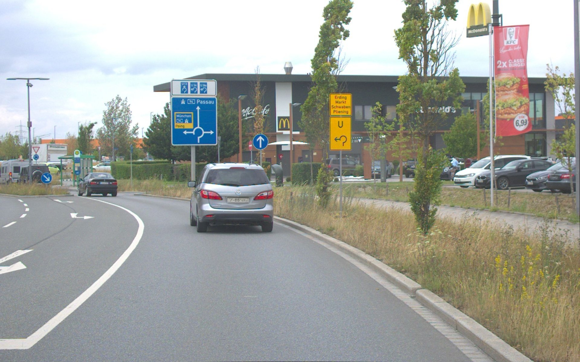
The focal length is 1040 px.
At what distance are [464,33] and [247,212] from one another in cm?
652

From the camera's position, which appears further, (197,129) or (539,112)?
(197,129)

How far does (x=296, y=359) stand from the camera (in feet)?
26.5

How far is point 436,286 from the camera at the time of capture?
11.8 m

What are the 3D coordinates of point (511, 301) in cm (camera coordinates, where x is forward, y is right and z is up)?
(979, 211, -117)

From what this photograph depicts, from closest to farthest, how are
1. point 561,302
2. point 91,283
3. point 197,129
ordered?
point 561,302, point 91,283, point 197,129

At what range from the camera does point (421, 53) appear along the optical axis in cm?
1865

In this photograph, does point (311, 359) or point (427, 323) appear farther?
point (427, 323)

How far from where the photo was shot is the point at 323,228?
75.7 ft

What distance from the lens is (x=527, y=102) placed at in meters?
37.4

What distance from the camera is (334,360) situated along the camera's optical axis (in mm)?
8061

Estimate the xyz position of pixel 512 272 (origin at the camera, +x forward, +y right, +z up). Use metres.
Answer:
(11.13, 2.41, -1.02)

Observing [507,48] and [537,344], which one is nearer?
[537,344]

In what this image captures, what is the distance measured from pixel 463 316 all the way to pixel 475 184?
148 ft

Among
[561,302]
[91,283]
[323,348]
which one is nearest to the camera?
[323,348]

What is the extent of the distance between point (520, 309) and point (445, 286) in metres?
2.13

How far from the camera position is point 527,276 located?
11178mm

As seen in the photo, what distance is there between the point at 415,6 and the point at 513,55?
761 inches

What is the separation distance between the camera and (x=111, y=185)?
184 ft

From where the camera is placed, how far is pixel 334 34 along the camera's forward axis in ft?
96.1

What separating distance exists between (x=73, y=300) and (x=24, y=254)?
6280 millimetres

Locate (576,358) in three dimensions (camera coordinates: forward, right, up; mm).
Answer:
(7232, 2013, -1261)

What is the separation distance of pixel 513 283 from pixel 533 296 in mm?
312
